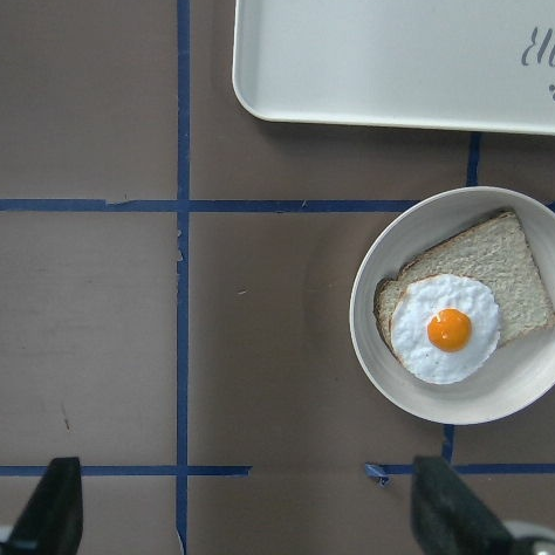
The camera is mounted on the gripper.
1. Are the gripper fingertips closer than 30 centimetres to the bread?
no
